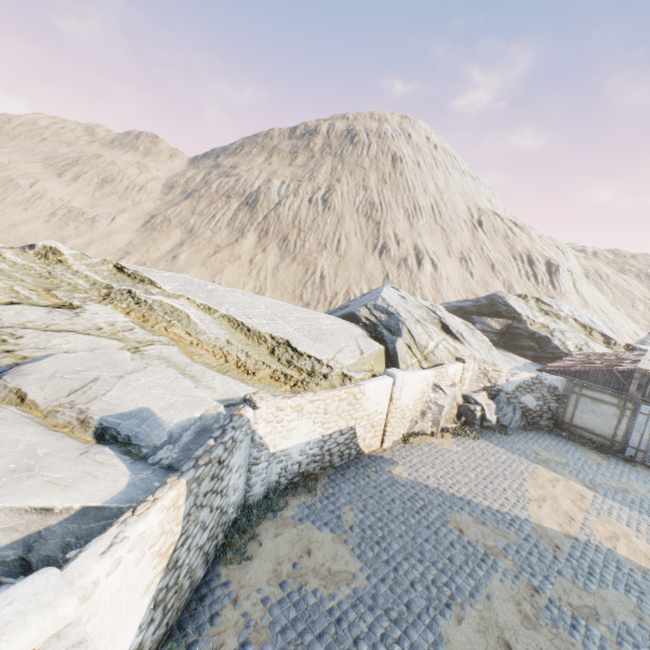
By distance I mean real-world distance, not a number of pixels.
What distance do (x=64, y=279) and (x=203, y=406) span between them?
8811 millimetres

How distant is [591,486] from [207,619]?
14.6 meters

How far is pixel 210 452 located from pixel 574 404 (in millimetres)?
19061

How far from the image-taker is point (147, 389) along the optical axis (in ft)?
25.2

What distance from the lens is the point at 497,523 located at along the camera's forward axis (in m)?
10.1

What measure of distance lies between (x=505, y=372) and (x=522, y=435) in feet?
10.8

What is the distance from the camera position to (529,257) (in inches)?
2251

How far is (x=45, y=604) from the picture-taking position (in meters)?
3.27

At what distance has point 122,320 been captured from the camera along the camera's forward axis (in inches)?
442

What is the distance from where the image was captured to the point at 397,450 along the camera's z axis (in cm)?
1349

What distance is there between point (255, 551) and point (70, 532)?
13.7 ft

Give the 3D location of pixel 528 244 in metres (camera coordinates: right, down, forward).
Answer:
(38.46, -15.25, 61.38)

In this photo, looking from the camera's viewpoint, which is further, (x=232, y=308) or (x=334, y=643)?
(x=232, y=308)

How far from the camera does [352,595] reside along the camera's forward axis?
7188 mm

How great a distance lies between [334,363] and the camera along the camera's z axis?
569 inches

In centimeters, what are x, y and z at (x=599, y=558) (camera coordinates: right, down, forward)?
(790, 671, 935)

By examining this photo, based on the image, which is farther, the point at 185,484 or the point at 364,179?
the point at 364,179

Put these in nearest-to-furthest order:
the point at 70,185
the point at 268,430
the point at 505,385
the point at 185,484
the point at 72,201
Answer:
the point at 185,484
the point at 268,430
the point at 505,385
the point at 72,201
the point at 70,185

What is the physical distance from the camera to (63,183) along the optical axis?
65.1 meters

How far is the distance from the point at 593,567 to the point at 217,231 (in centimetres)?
5675

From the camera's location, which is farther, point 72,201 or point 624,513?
point 72,201

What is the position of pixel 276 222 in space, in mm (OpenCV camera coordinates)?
(-8155, -17254, 54938)

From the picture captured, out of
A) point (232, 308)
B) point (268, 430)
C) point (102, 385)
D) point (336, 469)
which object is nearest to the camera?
point (102, 385)
